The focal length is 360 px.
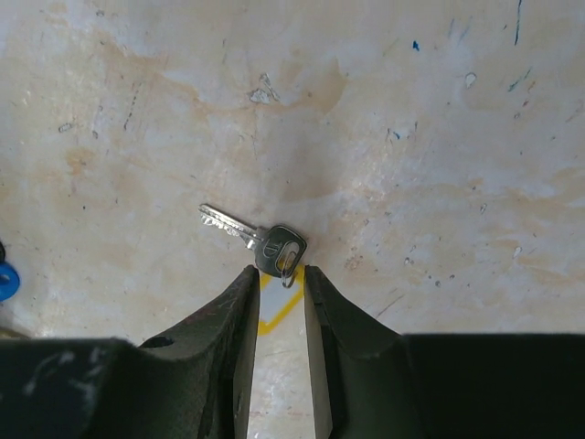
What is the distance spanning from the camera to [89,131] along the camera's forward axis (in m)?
0.15

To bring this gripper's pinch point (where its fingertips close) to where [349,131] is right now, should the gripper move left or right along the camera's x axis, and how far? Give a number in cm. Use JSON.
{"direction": "right", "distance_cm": 2.8}

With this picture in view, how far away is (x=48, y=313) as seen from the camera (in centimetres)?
19.1

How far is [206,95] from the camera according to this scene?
0.480 ft

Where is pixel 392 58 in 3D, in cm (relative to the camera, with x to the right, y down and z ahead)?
(3.9, -6.4, 13.9)

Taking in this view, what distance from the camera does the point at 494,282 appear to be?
17.6cm

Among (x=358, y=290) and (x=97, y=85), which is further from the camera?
(x=358, y=290)

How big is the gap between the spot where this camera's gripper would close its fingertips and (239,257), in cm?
3.4

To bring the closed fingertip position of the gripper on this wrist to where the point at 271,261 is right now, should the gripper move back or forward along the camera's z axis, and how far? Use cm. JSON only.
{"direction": "forward", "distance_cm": 2.1}

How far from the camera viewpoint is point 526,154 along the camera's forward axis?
152 millimetres

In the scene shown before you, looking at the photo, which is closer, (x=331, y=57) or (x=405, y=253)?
(x=331, y=57)

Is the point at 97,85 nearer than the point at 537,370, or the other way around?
the point at 537,370

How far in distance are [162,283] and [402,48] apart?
153mm

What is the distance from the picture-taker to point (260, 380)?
0.20 m

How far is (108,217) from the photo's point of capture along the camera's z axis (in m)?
0.17

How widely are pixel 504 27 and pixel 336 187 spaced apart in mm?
88

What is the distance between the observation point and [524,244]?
16.8 centimetres

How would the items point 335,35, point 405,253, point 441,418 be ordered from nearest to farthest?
point 441,418 → point 335,35 → point 405,253

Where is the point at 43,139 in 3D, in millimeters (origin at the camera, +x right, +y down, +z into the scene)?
(-109, -36, 155)

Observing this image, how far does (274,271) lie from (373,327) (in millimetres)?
92

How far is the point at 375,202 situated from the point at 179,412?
13.0cm

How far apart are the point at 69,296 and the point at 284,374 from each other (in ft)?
0.41

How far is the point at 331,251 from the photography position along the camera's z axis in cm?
17.2

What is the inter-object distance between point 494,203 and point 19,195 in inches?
8.61

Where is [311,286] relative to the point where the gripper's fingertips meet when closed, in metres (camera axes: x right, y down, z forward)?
(0.010, 0.001, -0.033)

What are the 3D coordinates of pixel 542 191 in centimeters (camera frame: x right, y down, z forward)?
(11.2, -1.4, 15.8)

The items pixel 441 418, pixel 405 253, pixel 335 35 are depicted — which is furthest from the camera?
pixel 405 253
